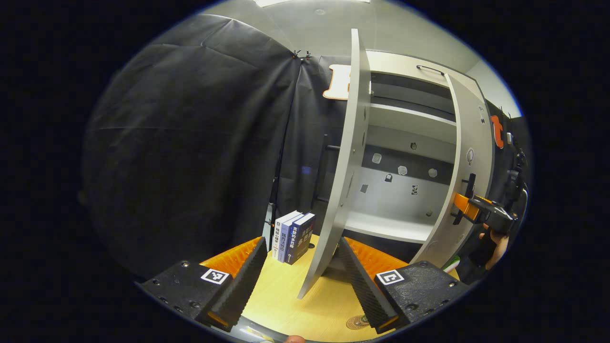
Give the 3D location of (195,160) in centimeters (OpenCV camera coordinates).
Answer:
(-35.9, -5.1, 40.5)

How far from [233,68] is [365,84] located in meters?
0.47

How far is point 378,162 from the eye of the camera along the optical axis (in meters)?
0.64

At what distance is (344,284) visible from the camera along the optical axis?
451 millimetres

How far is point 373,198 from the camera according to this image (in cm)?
66.3

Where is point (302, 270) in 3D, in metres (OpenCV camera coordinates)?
(-0.010, 0.520, 0.590)

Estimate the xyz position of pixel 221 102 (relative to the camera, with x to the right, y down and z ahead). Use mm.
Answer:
(-284, -280, 413)

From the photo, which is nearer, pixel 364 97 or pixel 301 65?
pixel 364 97

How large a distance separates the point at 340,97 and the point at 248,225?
0.92 meters

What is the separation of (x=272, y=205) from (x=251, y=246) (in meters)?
0.77

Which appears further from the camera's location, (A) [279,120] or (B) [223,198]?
(A) [279,120]

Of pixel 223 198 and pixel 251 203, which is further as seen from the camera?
pixel 251 203

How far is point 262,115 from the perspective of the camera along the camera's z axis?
2.017 feet

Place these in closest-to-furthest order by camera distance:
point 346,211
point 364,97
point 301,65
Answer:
point 364,97 → point 346,211 → point 301,65

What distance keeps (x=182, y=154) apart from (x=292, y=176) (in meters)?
0.56

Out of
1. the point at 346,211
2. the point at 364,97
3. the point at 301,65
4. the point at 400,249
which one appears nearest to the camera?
the point at 364,97

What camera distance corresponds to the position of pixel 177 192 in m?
0.37

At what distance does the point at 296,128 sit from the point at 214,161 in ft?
1.54

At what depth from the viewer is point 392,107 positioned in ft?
1.26

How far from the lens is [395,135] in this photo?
594 mm

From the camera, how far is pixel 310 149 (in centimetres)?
81.1

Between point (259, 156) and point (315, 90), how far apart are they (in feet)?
1.76

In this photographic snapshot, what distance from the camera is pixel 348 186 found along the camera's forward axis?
0.25 m
